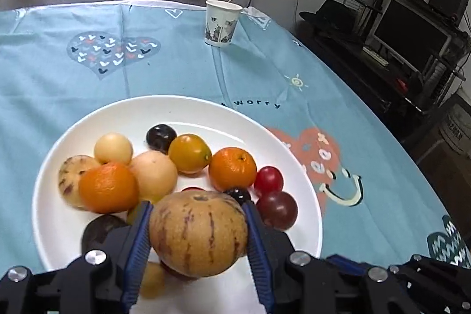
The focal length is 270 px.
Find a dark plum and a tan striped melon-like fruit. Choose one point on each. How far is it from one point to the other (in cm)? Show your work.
Dark plum: at (278, 209), depth ≈ 21.8 cm
Tan striped melon-like fruit: at (197, 233), depth ≈ 9.2 cm
Difference across the image ≈ 7.5 cm
Depth difference = 21.8 - 9.2 = 12.6 cm
Distance = √(difference across the image² + depth difference²) = √(7.5² + 12.6²) = 14.7 cm
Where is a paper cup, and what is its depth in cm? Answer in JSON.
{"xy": [220, 22], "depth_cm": 47.4}
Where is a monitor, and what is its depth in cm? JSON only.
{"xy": [411, 35], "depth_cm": 101.1}
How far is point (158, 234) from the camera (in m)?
0.096
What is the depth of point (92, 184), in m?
0.171
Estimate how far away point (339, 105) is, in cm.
42.1
